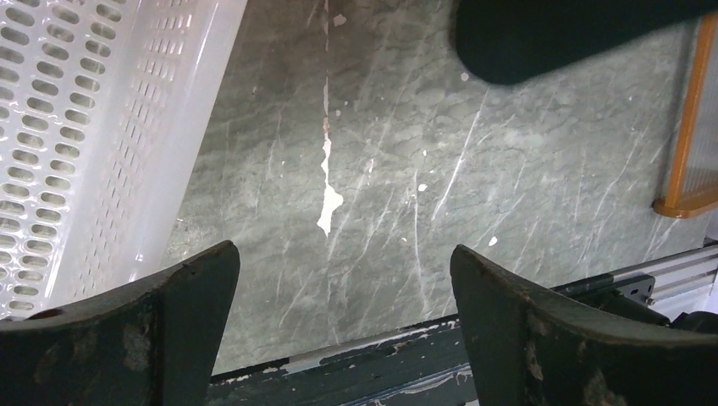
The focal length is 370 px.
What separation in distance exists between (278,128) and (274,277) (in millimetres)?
110

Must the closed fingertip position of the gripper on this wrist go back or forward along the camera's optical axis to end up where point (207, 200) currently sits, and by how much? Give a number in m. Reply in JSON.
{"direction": "forward", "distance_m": 0.090}

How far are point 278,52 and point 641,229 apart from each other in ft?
1.612

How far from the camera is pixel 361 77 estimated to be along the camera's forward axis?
259 millimetres

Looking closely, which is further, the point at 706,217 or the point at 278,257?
the point at 706,217

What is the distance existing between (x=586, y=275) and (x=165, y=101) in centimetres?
48.1

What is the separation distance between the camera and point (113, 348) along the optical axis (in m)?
0.073

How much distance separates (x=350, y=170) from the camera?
0.904 ft

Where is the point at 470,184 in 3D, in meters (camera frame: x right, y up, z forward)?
(0.101, 0.018, 0.327)

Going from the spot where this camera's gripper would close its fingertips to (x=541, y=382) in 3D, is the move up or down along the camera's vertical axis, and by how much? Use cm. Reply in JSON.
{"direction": "down", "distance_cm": 1.9}

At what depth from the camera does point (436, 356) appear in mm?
371

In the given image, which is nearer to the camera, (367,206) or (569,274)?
(367,206)

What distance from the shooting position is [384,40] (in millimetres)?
258

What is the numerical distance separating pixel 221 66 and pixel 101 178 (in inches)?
5.10

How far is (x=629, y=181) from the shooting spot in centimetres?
42.5

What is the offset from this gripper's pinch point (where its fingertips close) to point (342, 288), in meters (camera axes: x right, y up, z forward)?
(-0.007, -0.052, 0.153)

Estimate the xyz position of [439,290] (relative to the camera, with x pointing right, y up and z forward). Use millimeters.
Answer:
(78, -81, 348)

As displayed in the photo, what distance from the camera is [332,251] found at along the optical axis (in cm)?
28.9

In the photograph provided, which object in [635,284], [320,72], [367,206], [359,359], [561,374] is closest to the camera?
[561,374]

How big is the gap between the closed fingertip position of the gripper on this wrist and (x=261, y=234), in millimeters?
128

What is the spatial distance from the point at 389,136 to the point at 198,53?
0.173 metres

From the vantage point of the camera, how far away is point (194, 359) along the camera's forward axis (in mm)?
109

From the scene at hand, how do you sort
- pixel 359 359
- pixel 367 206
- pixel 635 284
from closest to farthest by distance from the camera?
pixel 367 206 < pixel 359 359 < pixel 635 284

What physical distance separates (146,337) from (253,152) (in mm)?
173

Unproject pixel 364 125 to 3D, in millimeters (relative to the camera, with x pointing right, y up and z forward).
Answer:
(5, 59, 270)

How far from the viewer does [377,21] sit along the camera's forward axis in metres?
0.252

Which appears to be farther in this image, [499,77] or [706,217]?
[706,217]
